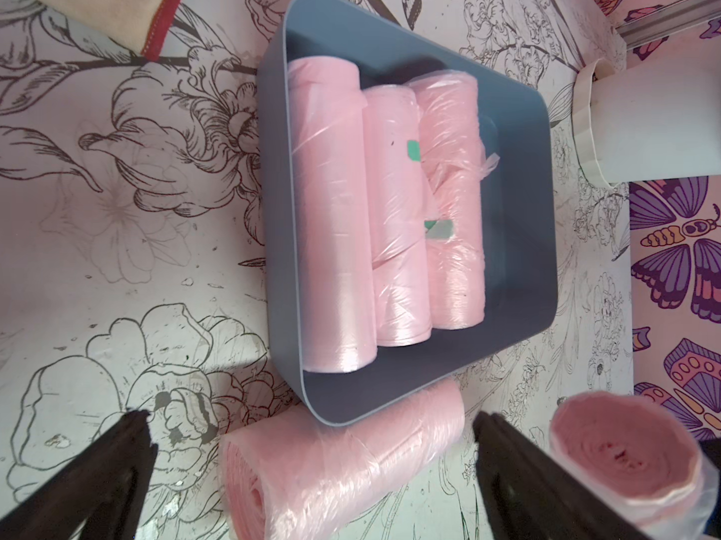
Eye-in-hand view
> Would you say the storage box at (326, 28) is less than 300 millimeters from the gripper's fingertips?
Yes.
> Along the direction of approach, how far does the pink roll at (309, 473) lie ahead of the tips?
Approximately 1.9 centimeters.
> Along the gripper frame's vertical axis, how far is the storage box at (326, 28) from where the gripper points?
Up: 10.2 centimeters.
